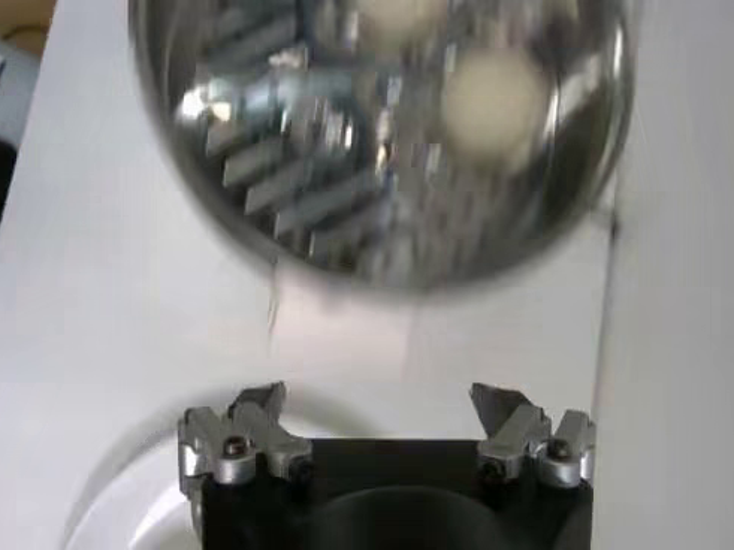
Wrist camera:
### How far apart are the spot at pixel (440, 520) and the spot at pixel (23, 72) in real space, point to point?
45.6 in.

### What is the direct line distance between the spot at pixel (14, 274) and the spot at pixel (325, 298)?
10.6 in.

### I want to know how far the spot at pixel (73, 57) is from the camera.
17.1 in.

